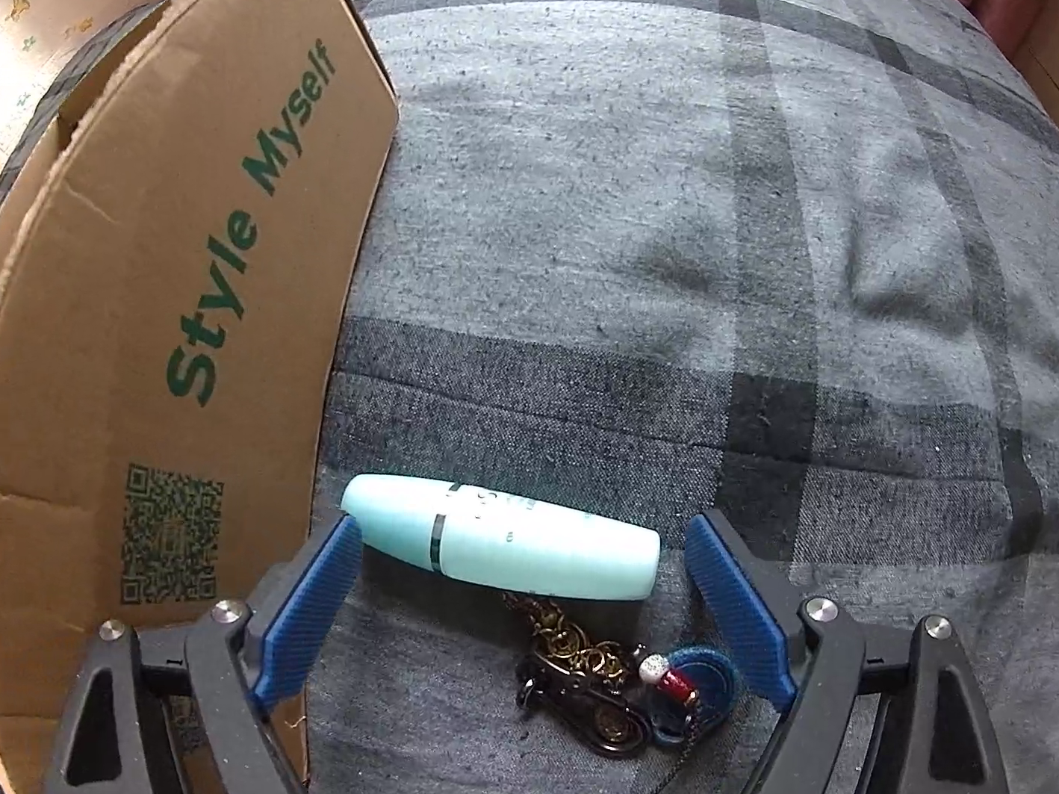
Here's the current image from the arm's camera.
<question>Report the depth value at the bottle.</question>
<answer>0.11 m</answer>
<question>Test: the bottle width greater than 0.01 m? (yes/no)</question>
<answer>yes</answer>
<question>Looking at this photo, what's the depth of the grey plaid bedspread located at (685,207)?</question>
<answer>0.15 m</answer>
